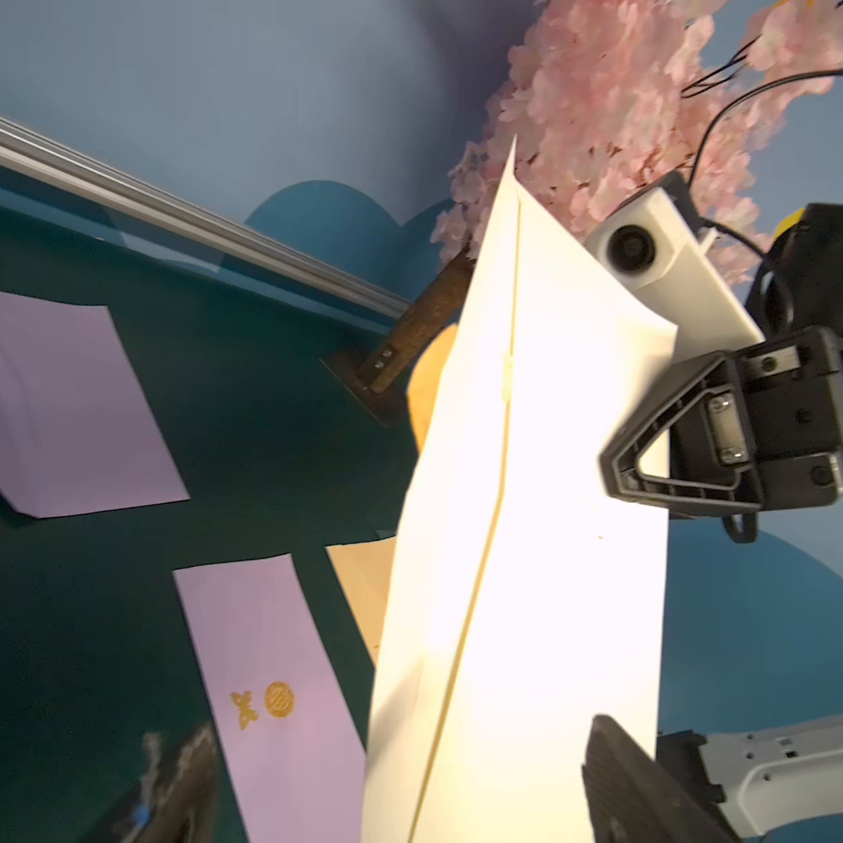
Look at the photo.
Question: How far do the arm's fingertips sit from the purple envelope at column 277, row 704?
(a) 14.5 cm
(b) 10.1 cm
(c) 29.8 cm
(d) 20.8 cm
Answer: c

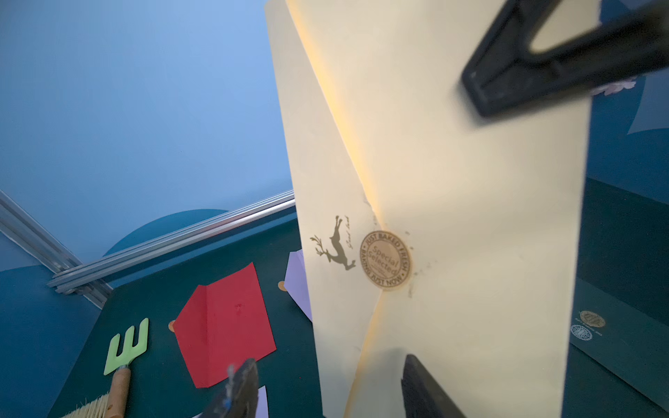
Question: How far do the arm's fingertips sit from the cream envelope at column 472, row 186?
(a) 14.3 cm
(b) 8.2 cm
Answer: b

